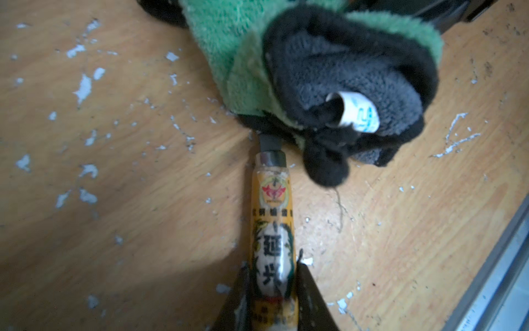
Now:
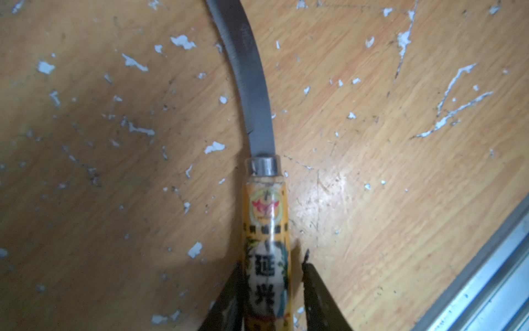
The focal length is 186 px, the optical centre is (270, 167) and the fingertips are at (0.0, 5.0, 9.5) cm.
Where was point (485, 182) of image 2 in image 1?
[484, 199]
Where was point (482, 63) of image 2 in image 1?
[471, 113]
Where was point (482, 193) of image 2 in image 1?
[483, 208]
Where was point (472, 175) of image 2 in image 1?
[474, 192]
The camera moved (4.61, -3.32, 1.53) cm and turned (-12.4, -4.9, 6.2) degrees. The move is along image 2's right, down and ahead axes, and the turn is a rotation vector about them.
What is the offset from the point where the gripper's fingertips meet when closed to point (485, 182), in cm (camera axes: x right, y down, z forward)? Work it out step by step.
Same point in image 1: (484, 199)
Lens distortion: small
Without the rotation = (484, 199) rotated by (12.4, 4.9, -6.2) degrees = (525, 133)
Shift in y = 133 - 182 = -49 px
Pixels from centre = 133 - 167 = -34 px
Depth = (focal length * move down - pixels from centre * move ahead) / shift = (186 * (-3.32) - (-34) * 1.53) / (-49) = (-617.52 - (-52.02)) / (-49) = -565.5 / (-49) = 11.5 cm
Right of the camera ~ 13.4 cm
Down from the camera ~ 0.8 cm
From the fingertips = (right, down, depth) - fingertips = (13.4, 0.8, 11.5) - (0.0, 5.0, 9.5) = (13.4, -4.2, 2.0) cm
Would the fingertips close on that exact spot? no
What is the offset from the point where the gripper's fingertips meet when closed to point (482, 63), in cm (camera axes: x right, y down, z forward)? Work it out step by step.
Same point in image 1: (471, 113)
Lens distortion: small
Without the rotation = (471, 113) rotated by (12.4, 4.9, -6.2) degrees = (525, 27)
Shift in x = 525 - 482 = 43 px
Pixels from centre = 525 - 270 = 255 px
Depth = (focal length * move right - pixels from centre * move ahead) / shift = (186 * 4.61 - 255 * 1.53) / 43 = (857.46 - 390.15) / 43 = 467.31 / 43 = 10.9 cm
Right of the camera ~ 12.4 cm
Down from the camera ~ -5.8 cm
From the fingertips = (right, down, depth) - fingertips = (12.4, -5.8, 10.9) - (0.0, 5.0, 9.5) = (12.4, -10.8, 1.4) cm
Would the fingertips close on that exact spot? no
